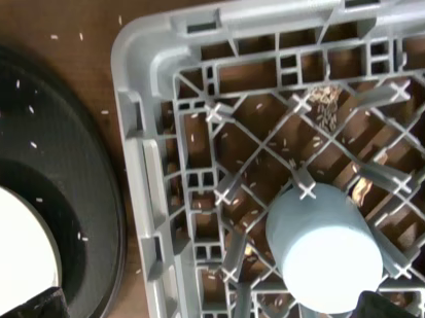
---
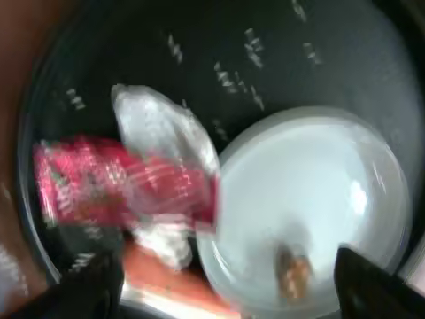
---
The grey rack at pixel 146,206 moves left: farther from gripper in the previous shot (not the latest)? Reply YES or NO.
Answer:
YES
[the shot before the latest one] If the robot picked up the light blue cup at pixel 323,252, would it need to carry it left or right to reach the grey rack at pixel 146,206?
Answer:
left
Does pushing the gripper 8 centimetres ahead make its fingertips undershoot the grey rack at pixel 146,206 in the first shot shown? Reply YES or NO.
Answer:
YES
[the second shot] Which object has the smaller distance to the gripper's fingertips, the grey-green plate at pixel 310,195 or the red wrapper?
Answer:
the red wrapper
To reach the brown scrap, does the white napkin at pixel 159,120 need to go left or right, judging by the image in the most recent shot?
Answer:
right
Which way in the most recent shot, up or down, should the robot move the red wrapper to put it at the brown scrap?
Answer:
down
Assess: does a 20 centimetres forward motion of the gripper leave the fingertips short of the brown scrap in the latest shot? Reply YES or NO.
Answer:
NO
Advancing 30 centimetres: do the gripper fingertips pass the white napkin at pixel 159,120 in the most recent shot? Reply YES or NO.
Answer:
YES
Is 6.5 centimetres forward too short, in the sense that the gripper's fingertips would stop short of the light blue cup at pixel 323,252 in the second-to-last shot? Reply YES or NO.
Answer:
YES
